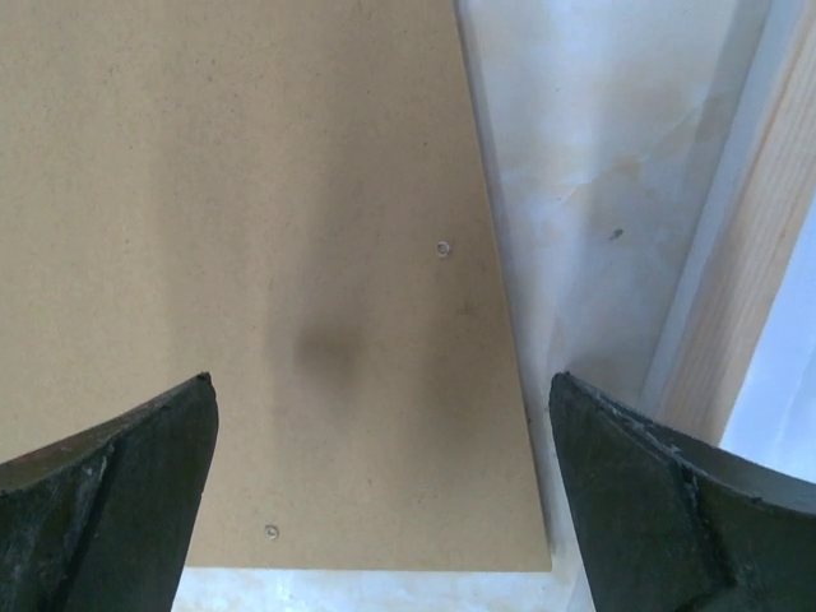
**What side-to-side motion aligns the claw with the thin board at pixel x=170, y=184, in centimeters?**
Best guess: 6.8 centimeters left.

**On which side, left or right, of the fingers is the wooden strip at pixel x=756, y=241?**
The answer is right.

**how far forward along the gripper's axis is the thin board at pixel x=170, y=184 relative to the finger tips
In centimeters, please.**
That'd be 6.3 centimeters.

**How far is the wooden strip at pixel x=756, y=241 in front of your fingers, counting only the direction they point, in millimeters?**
Approx. 15 millimeters.

